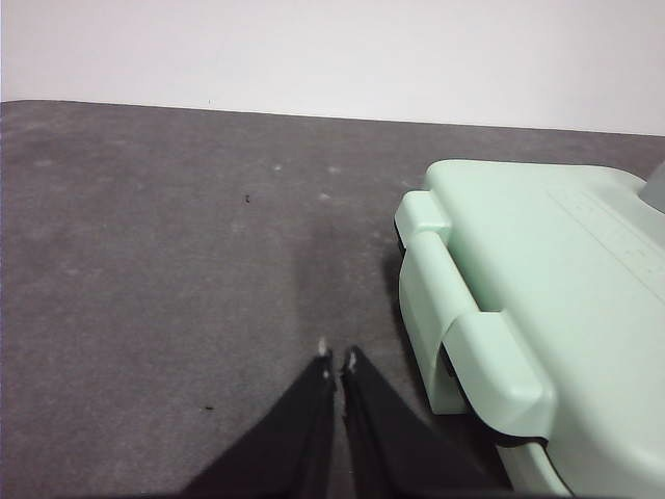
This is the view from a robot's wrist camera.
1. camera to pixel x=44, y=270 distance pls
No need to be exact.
About 33 cm
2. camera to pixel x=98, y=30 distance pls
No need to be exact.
About 60 cm
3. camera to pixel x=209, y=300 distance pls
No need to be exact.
About 32 cm
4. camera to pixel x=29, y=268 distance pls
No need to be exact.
About 33 cm
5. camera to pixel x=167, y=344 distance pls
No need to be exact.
About 28 cm
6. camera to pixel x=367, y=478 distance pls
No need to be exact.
About 9 cm
